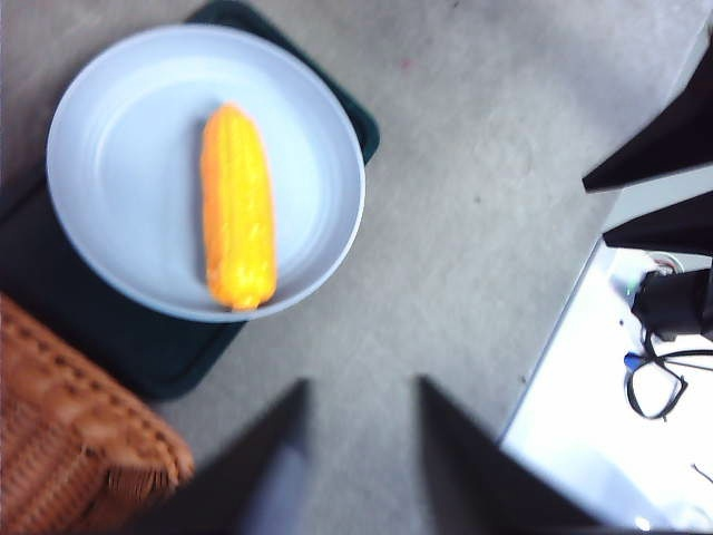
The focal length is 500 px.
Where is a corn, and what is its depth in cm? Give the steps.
Pixel: (237, 206)
Opposite edges: (232, 103), (243, 310)
Span in pixels = √((243 - 232)² + (310 - 103)²) = 207 px
True span ≈ 14.5 cm
Depth = focal length × true span / span in pixels = 500 × 14.5 / 207 = 35.0 cm
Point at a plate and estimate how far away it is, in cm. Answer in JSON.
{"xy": [121, 156], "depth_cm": 34.1}
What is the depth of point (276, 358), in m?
0.359
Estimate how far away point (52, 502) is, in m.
0.294
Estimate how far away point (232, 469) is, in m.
0.077
